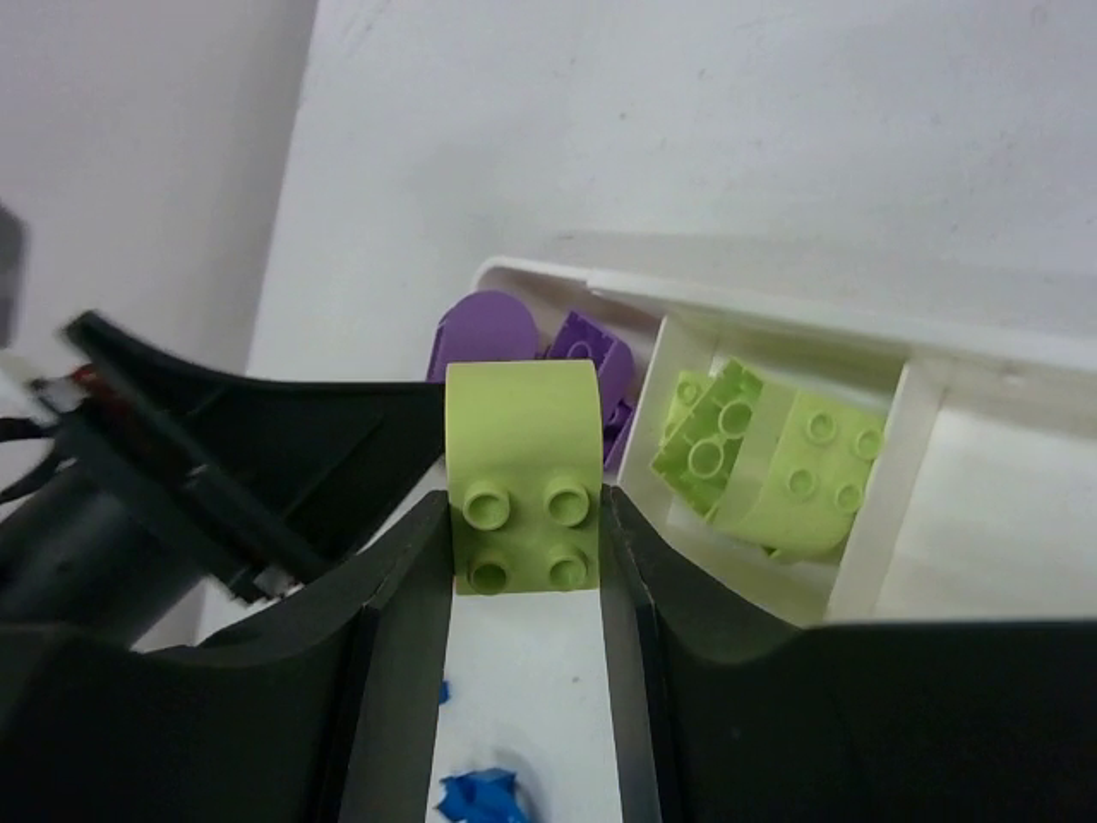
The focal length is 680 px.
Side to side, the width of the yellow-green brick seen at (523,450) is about 0.032 m.
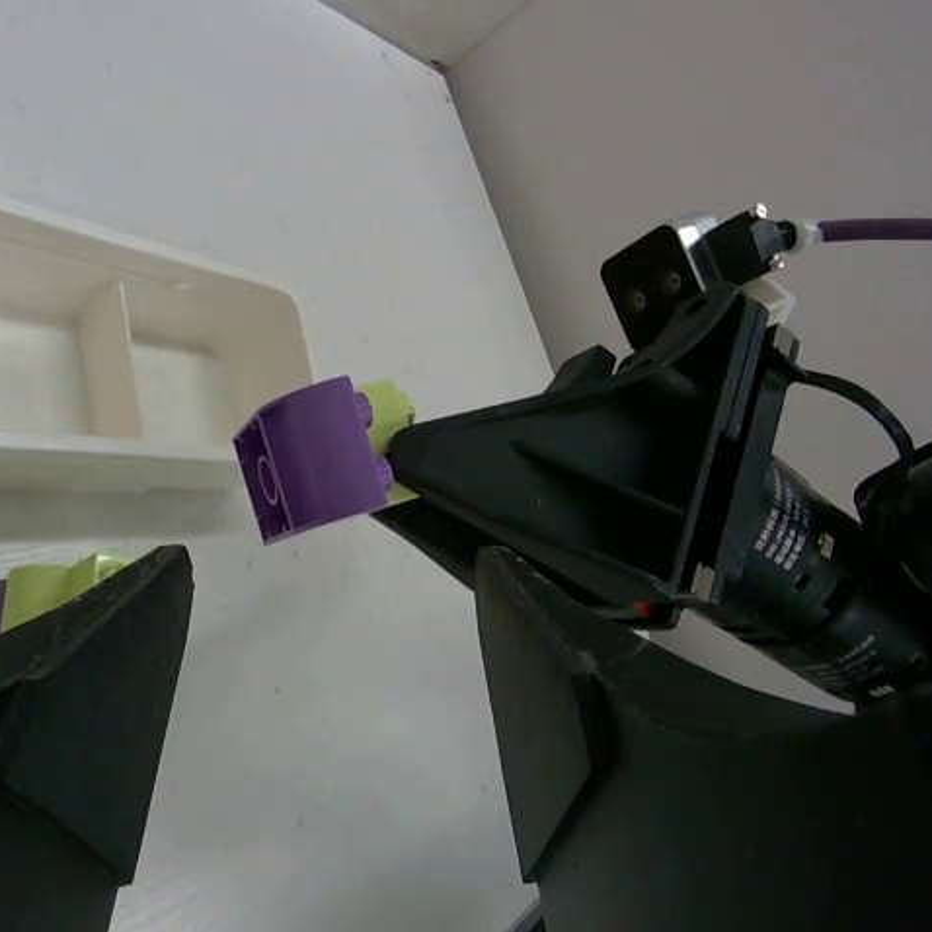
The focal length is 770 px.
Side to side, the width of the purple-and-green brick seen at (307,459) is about 0.040 m.
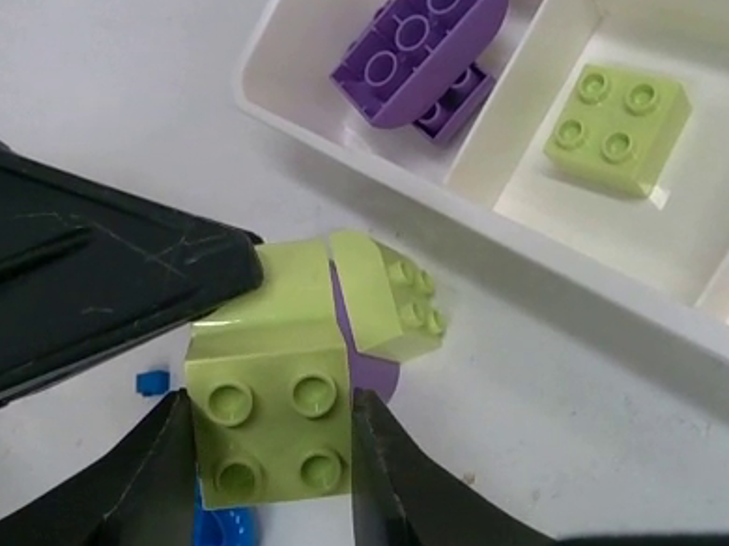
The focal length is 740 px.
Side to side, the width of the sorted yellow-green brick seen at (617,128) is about 0.035 m.
